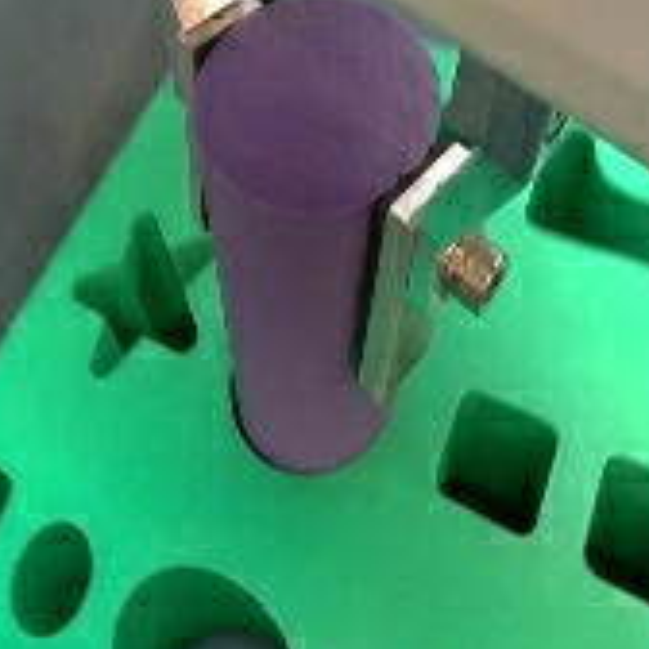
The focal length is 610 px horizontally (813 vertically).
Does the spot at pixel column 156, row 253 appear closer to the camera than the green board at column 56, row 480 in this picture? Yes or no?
no

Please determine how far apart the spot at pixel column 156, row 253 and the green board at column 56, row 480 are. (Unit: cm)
I'd say 8.5 cm.

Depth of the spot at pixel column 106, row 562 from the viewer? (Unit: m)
The depth is 0.171 m.

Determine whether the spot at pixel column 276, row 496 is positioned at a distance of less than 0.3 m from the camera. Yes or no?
yes

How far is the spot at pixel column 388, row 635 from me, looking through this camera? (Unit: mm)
Depth: 154 mm.

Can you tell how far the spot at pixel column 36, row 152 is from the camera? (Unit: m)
Close to 0.276 m.

